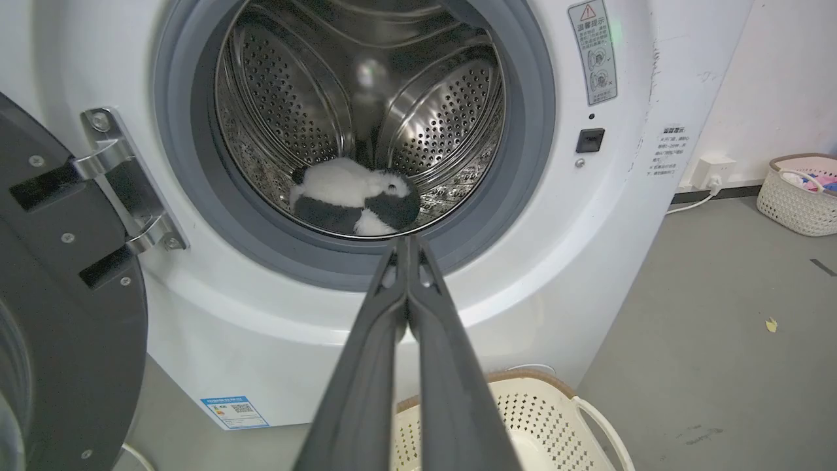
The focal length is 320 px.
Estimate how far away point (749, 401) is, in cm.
53.0
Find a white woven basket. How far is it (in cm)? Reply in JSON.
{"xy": [539, 404], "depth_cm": 46.7}
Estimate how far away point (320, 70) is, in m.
0.59
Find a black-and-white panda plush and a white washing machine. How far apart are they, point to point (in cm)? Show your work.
Black-and-white panda plush: at (356, 200), depth: about 50.1 cm
White washing machine: at (155, 80), depth: about 23.4 cm
Gap across the image: about 12.4 cm
Depth gap = 50.1 - 23.4 = 26.7 cm
Straight-line distance = sqrt(gap across the image^2 + depth gap^2) = sqrt(12.4^2 + 26.7^2) = 29.4 cm
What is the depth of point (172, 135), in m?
0.26
